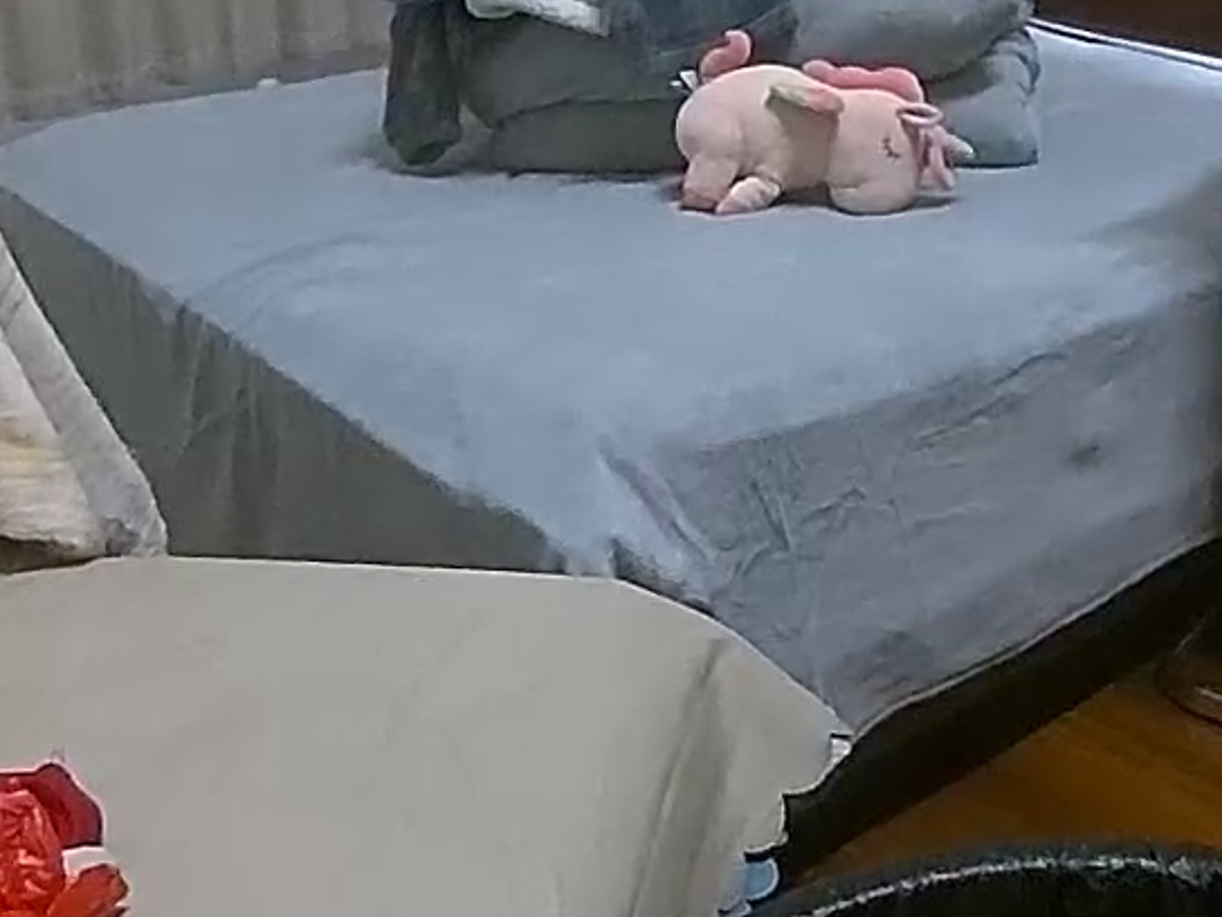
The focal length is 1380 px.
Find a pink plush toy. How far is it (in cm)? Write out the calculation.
Location: (760, 131)
Edge pixels: (677, 121), (942, 121)
Size in the image = 942 - 677 = 265 px
Actual size: about 28.4 cm
Distance from the camera = focal length * actual size / size in the image = 1380 * 28.4 / 265 = 147.9 cm
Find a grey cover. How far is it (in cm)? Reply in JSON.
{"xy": [897, 446], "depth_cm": 107.7}
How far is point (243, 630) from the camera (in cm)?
61.6
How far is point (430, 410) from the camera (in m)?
0.987
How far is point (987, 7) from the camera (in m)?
1.517
